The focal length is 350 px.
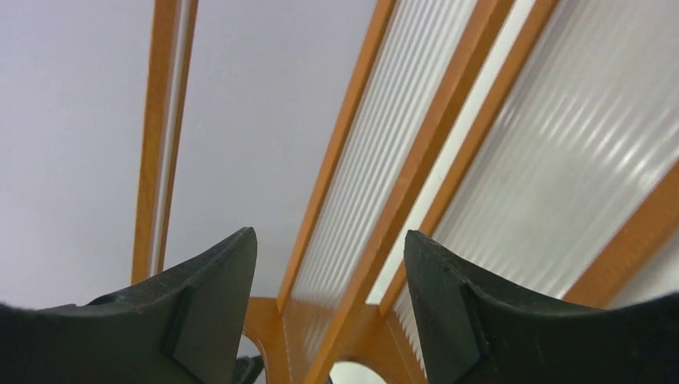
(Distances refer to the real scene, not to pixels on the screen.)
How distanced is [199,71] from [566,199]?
19.71 inches

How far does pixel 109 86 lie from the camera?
49.3 centimetres

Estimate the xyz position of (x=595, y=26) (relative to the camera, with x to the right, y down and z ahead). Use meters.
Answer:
(0.198, -0.126, 0.263)

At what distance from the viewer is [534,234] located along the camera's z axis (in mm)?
282

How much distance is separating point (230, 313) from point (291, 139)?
1.654 feet

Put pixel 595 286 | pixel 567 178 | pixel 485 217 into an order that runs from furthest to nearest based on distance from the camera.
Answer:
pixel 485 217
pixel 567 178
pixel 595 286

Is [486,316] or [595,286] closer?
[486,316]

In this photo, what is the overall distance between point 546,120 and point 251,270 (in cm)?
27.3

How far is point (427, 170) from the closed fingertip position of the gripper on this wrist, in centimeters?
7.1

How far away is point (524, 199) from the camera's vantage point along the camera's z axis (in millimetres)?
296

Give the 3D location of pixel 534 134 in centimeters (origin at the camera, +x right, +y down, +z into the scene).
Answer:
(17.0, -4.9, 29.7)

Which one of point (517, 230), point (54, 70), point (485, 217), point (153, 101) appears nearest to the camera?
point (153, 101)

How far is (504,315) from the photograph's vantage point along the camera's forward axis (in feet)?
0.201

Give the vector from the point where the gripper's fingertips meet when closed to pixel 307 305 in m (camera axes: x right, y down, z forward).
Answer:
(-0.026, 0.094, 0.192)

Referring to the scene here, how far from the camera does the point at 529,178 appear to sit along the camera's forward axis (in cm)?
29.4

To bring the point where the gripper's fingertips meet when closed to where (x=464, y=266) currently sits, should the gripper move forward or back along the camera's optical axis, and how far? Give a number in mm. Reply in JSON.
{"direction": "back", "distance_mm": 52}

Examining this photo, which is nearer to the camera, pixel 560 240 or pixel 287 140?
pixel 560 240

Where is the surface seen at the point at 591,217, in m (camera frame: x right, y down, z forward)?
(0.180, 0.018, 0.243)

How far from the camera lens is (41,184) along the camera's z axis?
49.7 cm

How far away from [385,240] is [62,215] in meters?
0.539

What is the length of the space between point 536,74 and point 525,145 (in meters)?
0.064

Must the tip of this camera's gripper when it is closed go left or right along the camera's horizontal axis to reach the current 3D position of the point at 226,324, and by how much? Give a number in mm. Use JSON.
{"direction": "left", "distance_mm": 31}

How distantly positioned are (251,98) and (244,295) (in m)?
0.482

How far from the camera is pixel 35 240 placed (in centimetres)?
51.3

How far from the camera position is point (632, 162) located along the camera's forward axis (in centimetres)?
22.5

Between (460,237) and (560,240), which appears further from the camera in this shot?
(460,237)

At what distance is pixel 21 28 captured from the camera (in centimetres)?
44.7
